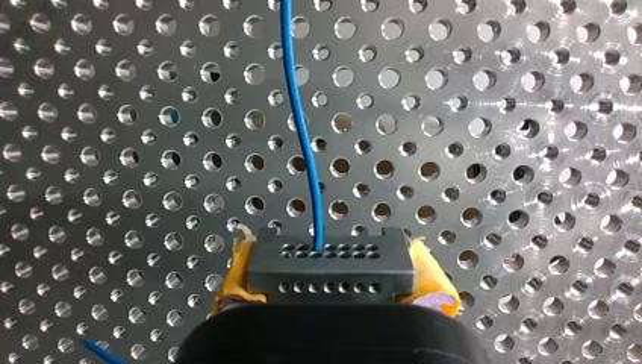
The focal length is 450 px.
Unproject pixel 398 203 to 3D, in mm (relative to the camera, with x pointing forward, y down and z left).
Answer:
(210, 4, -35)

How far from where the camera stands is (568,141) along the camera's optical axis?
0.20m

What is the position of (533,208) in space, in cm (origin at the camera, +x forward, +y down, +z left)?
(20.5, 0.6, -9.4)

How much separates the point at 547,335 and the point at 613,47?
0.428 ft

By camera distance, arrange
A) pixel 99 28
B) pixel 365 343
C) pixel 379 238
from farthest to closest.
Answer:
1. pixel 99 28
2. pixel 379 238
3. pixel 365 343

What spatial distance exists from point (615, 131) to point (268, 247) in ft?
0.54

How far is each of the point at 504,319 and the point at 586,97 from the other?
10.5cm

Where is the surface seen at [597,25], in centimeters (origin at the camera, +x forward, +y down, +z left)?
(18.9, -7.0, -11.3)

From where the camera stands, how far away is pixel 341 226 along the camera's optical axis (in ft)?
0.70

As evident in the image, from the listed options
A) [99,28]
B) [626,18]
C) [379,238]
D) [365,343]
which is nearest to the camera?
[365,343]

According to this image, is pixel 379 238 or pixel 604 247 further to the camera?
pixel 604 247

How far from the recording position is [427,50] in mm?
196

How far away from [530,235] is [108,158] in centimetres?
20.0

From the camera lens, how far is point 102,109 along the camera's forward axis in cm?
21.5

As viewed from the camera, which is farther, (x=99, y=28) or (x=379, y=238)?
(x=99, y=28)

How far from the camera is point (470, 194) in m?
0.21

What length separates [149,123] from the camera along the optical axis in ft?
0.70

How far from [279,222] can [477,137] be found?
0.10 m

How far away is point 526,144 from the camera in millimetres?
200

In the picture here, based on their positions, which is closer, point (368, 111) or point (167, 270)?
point (368, 111)

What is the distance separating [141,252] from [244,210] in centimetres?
5.7

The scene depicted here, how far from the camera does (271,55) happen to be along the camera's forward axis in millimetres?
204

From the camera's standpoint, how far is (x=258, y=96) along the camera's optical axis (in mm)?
207
